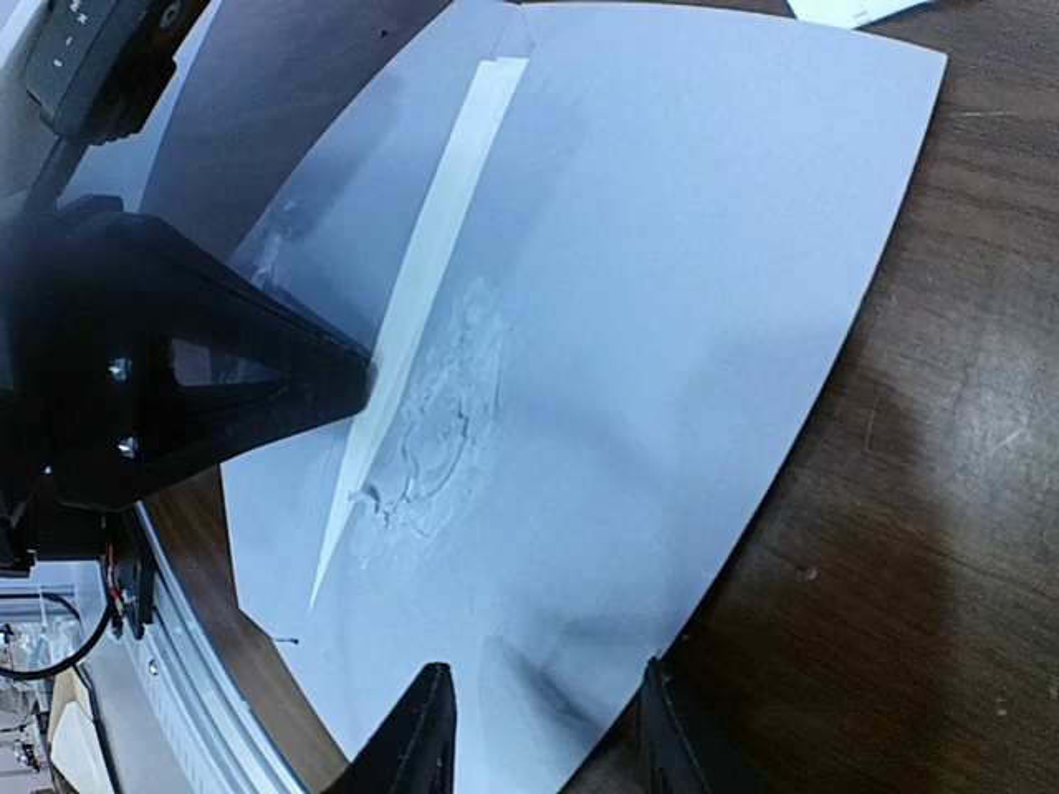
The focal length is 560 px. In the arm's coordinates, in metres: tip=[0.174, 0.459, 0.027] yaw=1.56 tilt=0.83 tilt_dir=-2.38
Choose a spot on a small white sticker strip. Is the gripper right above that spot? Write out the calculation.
Small white sticker strip: at (493, 83)
Going straight down, the gripper lands at: (574, 680)
Gap right in the image ~ -0.018 m
Gap up in the image ~ 0.137 m
Image right, in the arm's axes = (cos(yaw), sin(yaw)) = (cos(1.56), sin(1.56)) = (0.011, 1.000)
Image up, in the arm's axes = (-sin(yaw), cos(yaw)) = (-1.000, 0.011)
Move = gap right * image right + gap up * image up = -0.018 * (0.011, 1.000) + 0.137 * (-1.000, 0.011) = (-0.137, -0.016) m
Goal = tip + move = (0.174, 0.459) + (-0.137, -0.016) = (0.037, 0.443) m
Length of the move = sqrt((-0.137)**2 + (-0.016)**2) = 0.138 m
Lined up (within 0.02 m)? 0.138 >= 0.02, so no
